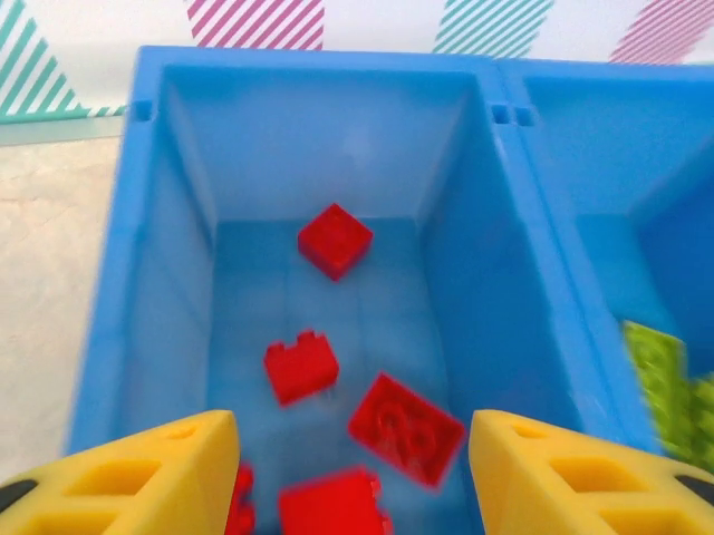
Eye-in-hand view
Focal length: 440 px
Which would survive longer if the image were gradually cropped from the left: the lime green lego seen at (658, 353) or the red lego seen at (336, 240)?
the lime green lego
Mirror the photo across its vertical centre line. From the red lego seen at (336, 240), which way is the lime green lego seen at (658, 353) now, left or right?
left
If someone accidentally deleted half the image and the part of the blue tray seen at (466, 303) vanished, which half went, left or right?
right
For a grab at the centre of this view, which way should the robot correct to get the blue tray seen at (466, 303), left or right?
right
